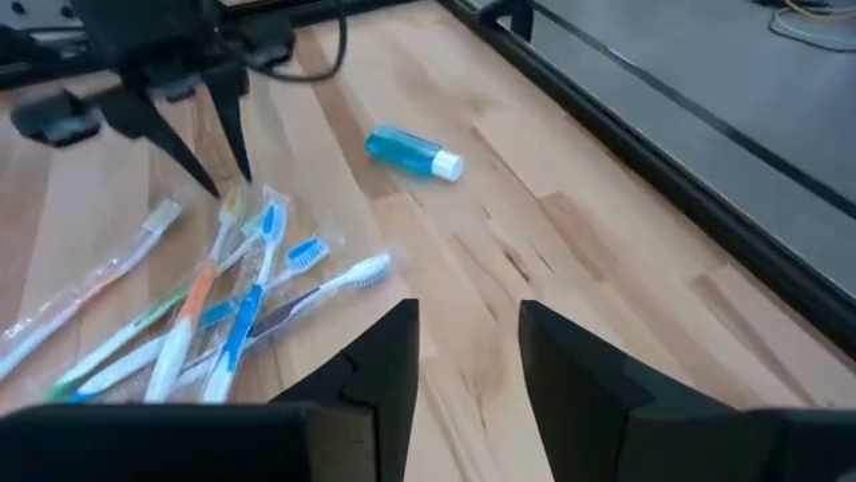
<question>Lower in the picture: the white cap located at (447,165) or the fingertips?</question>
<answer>the fingertips</answer>
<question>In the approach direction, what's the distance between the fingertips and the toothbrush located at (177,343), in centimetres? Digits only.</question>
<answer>13.5</answer>
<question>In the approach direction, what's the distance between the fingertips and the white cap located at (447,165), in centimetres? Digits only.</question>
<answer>27.3</answer>
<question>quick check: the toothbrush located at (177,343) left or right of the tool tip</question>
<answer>left</answer>
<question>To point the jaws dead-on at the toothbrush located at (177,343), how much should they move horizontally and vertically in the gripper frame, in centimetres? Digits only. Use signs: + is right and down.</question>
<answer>[-16.8, 9.8]</answer>
